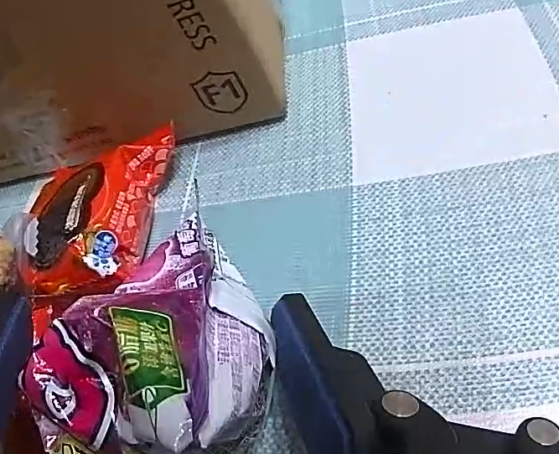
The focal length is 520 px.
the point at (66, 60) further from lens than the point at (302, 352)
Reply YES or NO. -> YES
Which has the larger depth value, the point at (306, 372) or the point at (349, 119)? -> The point at (349, 119) is farther.
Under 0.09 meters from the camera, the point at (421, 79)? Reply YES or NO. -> NO
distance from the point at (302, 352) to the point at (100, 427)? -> Just about 0.047 meters.
